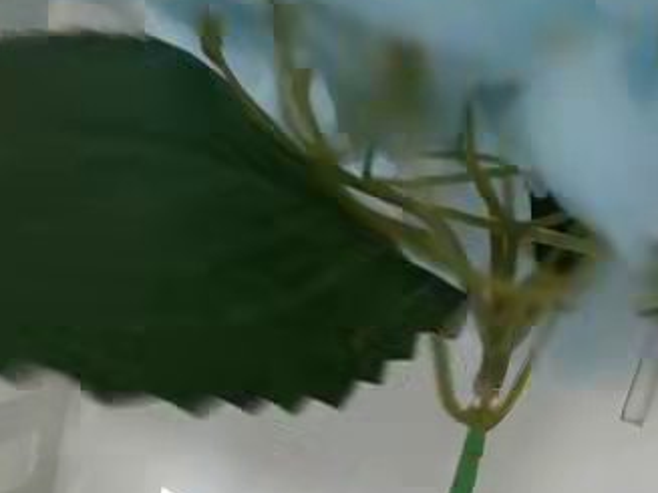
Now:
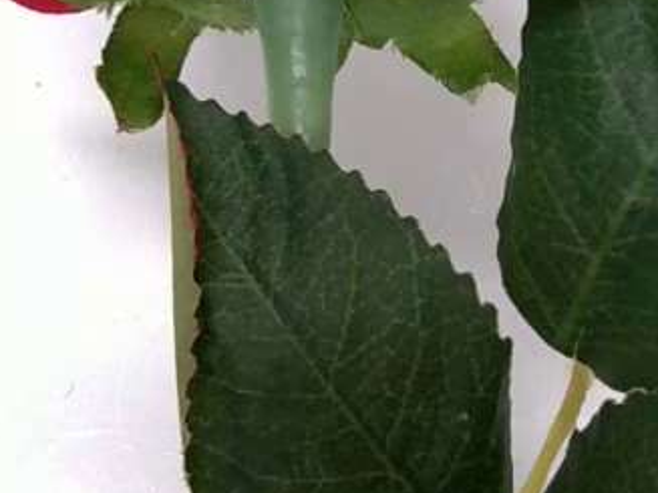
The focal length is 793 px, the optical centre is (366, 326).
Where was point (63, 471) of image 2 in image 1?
out of view
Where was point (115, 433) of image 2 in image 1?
out of view
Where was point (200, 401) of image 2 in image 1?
moved
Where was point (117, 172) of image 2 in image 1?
out of view
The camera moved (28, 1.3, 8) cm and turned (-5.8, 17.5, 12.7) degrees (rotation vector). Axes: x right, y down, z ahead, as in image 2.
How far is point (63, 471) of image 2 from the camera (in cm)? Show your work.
Same point in image 1: out of view, so can't triangulate
Depth ≈ 16.3 cm
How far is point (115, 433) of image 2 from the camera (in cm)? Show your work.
Same point in image 1: out of view, so can't triangulate
Depth ≈ 16.2 cm
